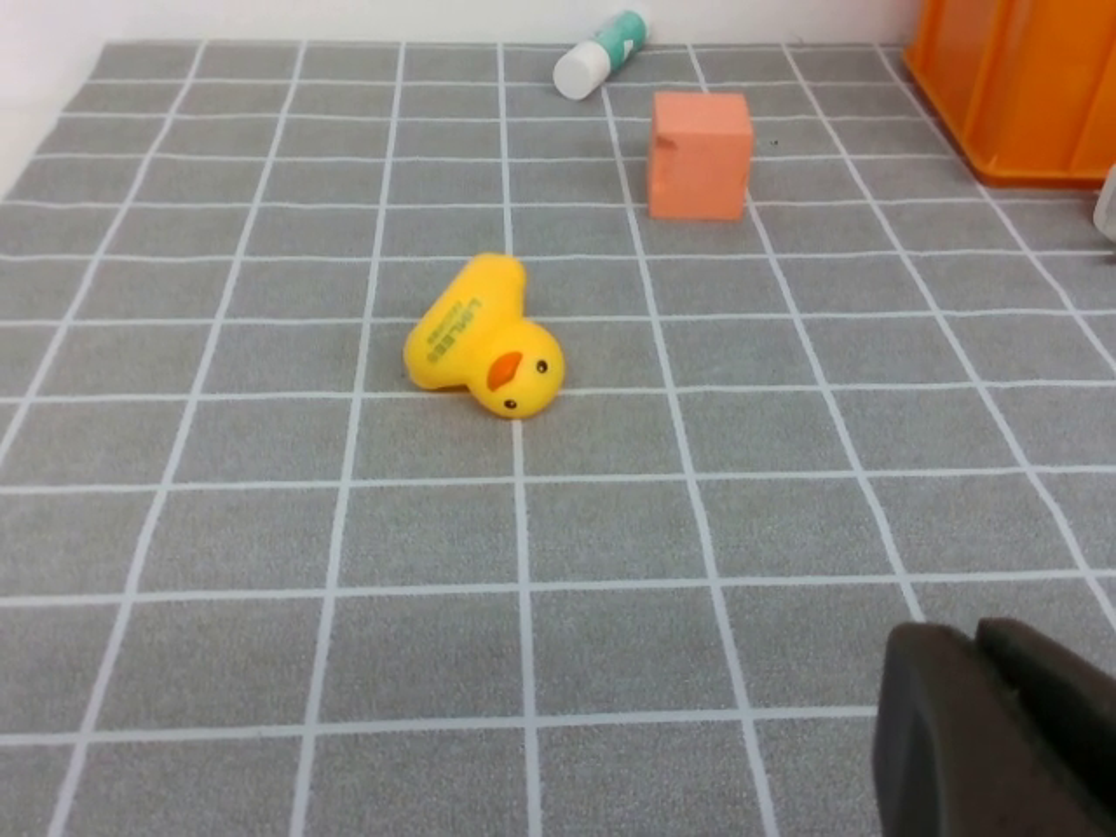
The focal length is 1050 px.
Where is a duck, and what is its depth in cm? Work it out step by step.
Pixel: (475, 340)
Opposite edges: (436, 298), (556, 394)
Span in the image = sqrt((556 - 436)^2 + (394 - 298)^2) = 154 px
True span: about 4.5 cm
Depth = focal length * true span / span in the image = 1050 * 4.5 / 154 = 30.7 cm
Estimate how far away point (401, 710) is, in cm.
24.1
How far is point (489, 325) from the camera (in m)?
0.30
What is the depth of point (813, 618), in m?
0.26
